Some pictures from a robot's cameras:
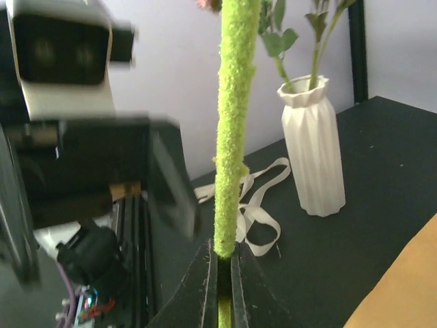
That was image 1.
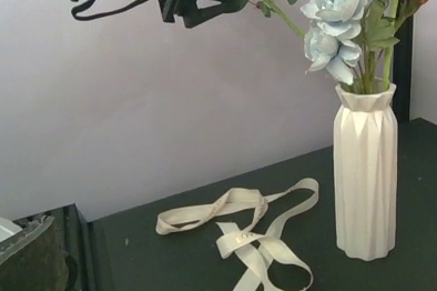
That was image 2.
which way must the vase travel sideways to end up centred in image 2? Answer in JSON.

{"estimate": "left"}

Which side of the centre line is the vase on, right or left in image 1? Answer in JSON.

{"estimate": "right"}

